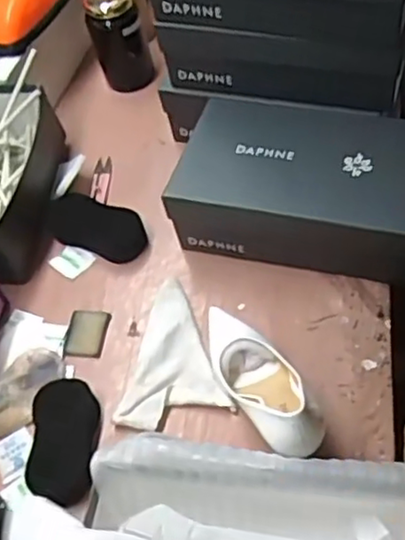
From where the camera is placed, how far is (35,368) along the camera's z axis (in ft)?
2.467

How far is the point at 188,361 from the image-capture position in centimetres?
73.2

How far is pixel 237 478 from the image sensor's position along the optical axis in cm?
56.5

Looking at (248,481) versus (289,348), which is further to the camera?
(289,348)

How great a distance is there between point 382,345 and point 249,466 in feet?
0.794

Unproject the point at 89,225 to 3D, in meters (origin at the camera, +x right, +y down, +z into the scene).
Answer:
(-0.144, -0.056, 0.870)

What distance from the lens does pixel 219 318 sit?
757 mm

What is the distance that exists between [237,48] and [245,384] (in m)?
0.398

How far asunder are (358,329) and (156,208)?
324 mm

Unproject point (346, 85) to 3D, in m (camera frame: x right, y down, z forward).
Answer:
(0.175, -0.221, 0.780)

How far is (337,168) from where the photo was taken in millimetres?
744

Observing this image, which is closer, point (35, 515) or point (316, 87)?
point (35, 515)

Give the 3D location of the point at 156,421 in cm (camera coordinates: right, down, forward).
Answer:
(-4.8, 16.2, 70.0)

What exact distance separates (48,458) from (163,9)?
518mm

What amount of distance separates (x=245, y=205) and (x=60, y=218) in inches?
10.63

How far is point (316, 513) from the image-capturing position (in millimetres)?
590

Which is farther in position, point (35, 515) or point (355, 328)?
point (355, 328)

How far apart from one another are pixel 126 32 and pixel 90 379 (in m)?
0.507

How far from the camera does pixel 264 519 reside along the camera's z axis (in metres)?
0.596

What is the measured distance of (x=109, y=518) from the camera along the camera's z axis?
59.2 centimetres

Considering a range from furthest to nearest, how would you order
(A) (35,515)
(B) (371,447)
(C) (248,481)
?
(B) (371,447), (C) (248,481), (A) (35,515)

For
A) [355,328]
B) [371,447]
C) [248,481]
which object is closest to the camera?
[248,481]

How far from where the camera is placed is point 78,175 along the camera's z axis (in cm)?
93.1
